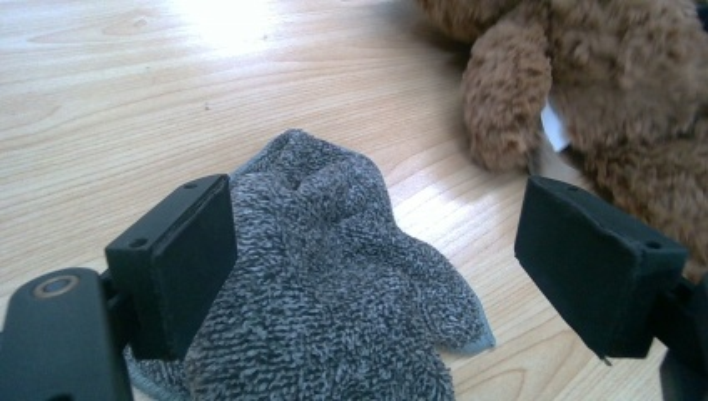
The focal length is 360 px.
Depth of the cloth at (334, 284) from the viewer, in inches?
5 in.

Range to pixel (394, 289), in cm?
13 cm.

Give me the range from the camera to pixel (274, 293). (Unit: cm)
10 cm.

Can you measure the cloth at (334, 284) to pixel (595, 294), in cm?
8 cm.

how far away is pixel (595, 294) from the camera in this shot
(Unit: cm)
8 cm.

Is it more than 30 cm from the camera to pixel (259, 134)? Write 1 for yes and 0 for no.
0

